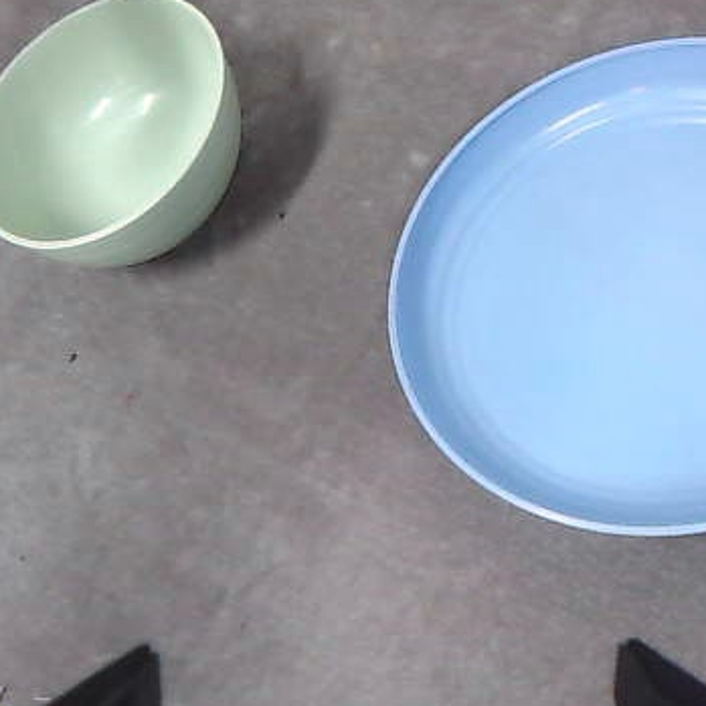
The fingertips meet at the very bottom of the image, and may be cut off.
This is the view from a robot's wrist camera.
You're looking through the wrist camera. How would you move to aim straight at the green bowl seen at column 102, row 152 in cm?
Move the gripper 14.7 centimeters to the left and 4.6 centimeters up.
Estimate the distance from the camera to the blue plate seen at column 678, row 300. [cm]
Roughly 34.7 centimeters.
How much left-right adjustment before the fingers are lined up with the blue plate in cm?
About 11.1 centimeters to the right, I think.
